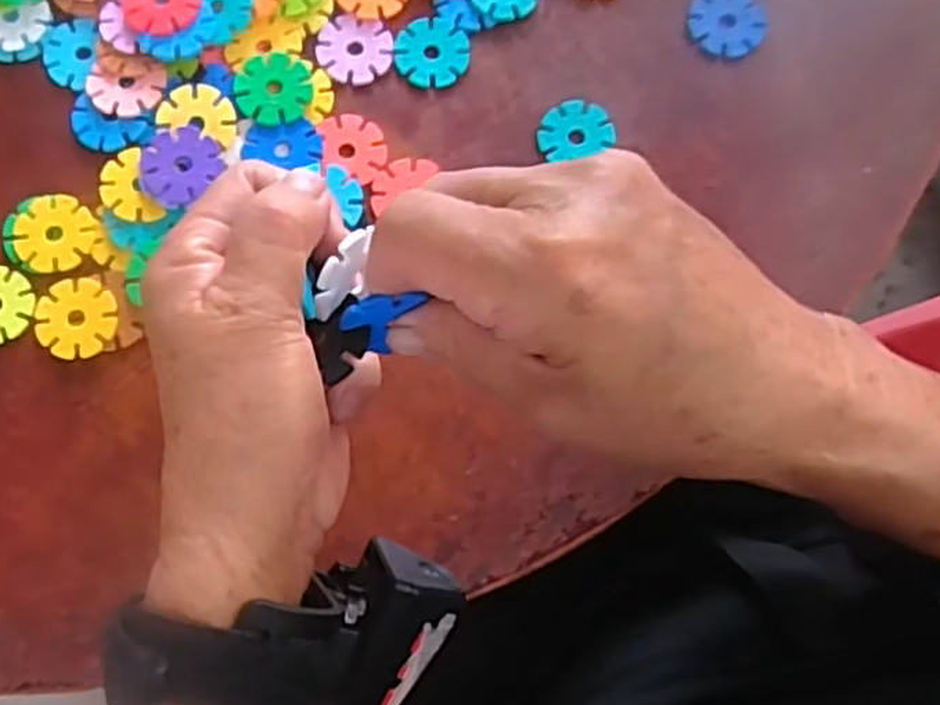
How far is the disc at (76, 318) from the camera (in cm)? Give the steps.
Edges: (34, 316), (119, 316)
Actual span ≈ 3.3 cm
Apparent span = 119 − 34 = 85 px
Focal length ≈ 860 px
Depth = focal length × actual span / apparent span = 860 × 3.3 / 85 = 33.4 cm
